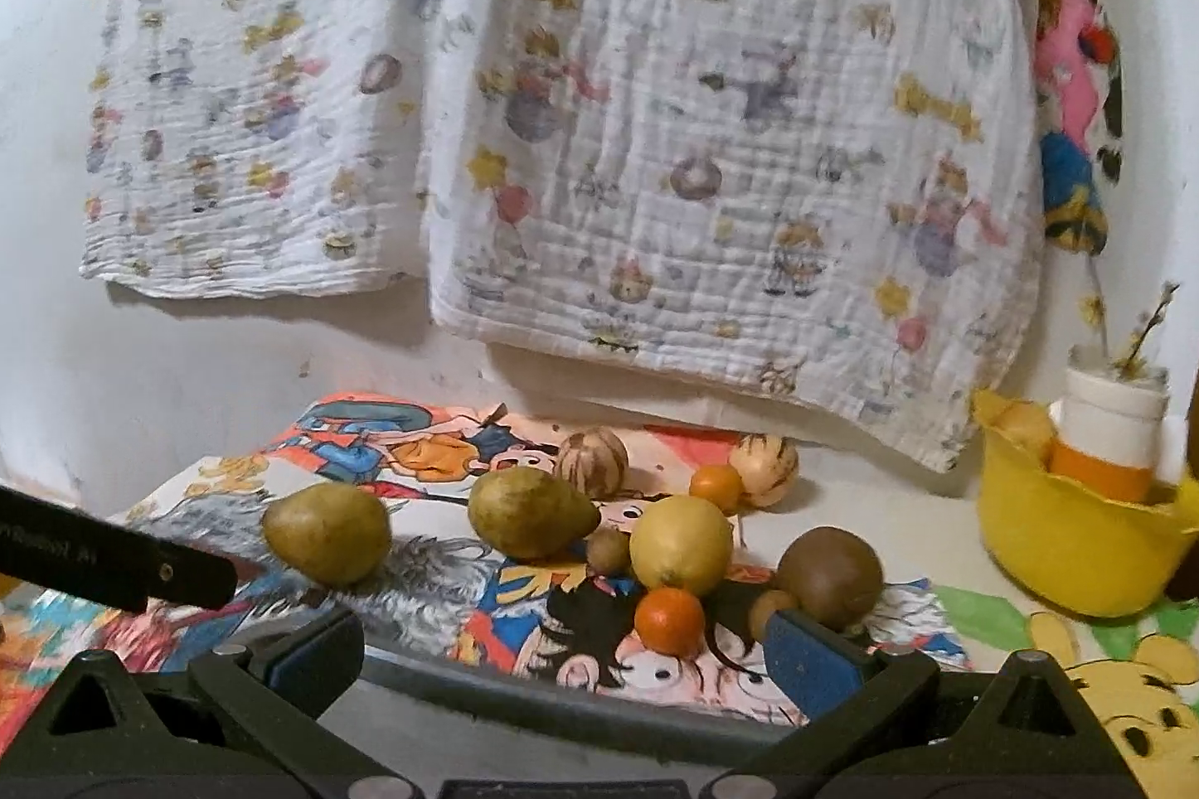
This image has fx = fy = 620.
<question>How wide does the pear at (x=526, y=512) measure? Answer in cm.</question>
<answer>~6.4 centimetres</answer>
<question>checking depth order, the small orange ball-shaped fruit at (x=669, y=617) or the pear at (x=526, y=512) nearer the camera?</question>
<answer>The small orange ball-shaped fruit</answer>
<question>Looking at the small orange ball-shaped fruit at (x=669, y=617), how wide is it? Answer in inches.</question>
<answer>~1.3 inches</answer>
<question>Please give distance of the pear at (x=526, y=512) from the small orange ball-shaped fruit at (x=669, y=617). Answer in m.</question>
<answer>~0.097 metres</answer>
